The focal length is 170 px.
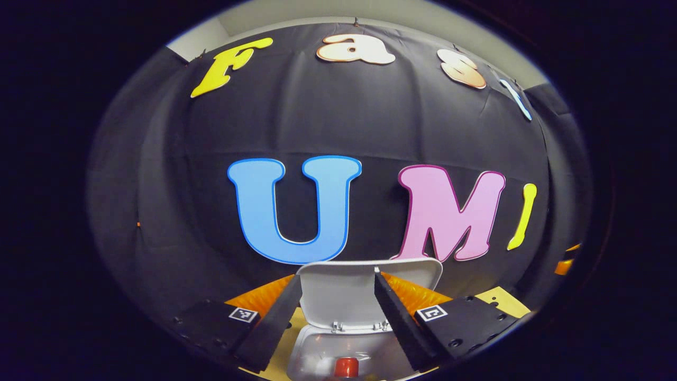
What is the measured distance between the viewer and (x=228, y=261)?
1.439 feet

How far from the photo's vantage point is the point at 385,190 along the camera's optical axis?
364 mm

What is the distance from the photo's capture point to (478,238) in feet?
1.182

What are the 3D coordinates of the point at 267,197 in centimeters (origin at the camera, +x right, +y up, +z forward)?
(-16.6, -0.7, 37.4)

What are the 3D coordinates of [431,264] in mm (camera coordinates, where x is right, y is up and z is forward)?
(118, -100, 173)

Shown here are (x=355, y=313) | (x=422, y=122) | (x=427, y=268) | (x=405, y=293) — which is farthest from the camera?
(x=422, y=122)

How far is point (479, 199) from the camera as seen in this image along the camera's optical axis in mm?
343

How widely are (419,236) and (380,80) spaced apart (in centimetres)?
45.9

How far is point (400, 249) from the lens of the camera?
0.383m

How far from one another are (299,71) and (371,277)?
541mm

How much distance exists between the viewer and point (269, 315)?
66 mm

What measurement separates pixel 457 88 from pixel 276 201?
630mm

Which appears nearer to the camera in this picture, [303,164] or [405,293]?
[405,293]

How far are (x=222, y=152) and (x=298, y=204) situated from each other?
0.892 ft

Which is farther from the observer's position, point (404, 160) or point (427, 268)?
point (404, 160)

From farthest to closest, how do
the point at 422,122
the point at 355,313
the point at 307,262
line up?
the point at 307,262, the point at 422,122, the point at 355,313

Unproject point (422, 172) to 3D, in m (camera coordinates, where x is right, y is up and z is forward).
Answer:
(0.193, 0.059, 0.349)

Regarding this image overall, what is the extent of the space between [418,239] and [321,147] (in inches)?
13.40

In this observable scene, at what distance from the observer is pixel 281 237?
39.1 centimetres

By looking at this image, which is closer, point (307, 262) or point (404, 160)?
point (404, 160)

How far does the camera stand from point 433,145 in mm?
340

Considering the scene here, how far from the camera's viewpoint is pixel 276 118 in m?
0.352

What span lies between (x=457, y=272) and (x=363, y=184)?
458 millimetres
